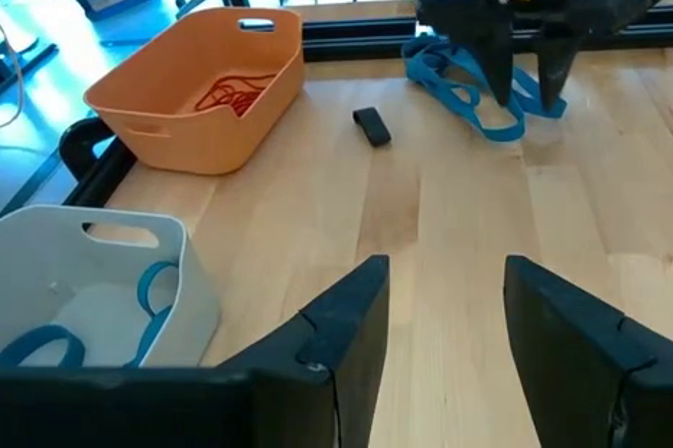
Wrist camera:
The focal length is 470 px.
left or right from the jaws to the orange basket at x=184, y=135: left
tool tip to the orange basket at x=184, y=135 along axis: 28.7 cm
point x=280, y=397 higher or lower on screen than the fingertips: lower
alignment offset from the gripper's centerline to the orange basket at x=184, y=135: left 20.0 cm; down 3.3 cm
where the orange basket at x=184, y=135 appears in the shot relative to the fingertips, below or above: above
